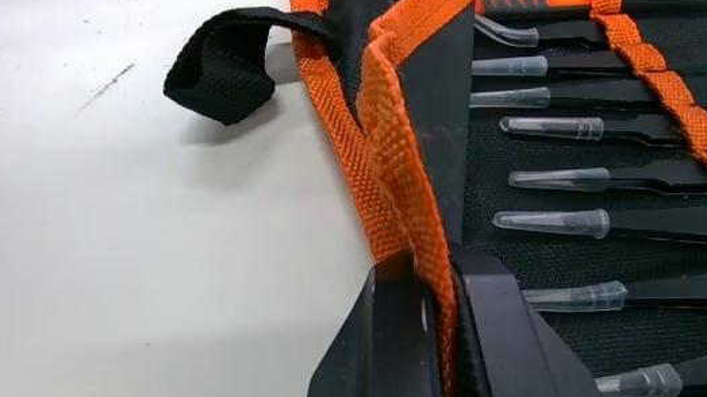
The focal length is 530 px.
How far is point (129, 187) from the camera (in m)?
0.124
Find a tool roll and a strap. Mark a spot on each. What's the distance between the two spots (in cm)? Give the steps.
Tool roll: pixel (657, 12), depth ~ 16.5 cm
Strap: pixel (219, 80), depth ~ 12.6 cm
Gap in the image plane ~ 13.0 cm
Depth gap = 16.5 - 12.6 = 3.9 cm
Straight-line distance = sqrt(gap in the image plane**2 + depth gap**2) = sqrt(13.0**2 + 3.9**2) = 13.6 cm
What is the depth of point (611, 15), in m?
0.161
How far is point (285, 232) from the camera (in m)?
0.118
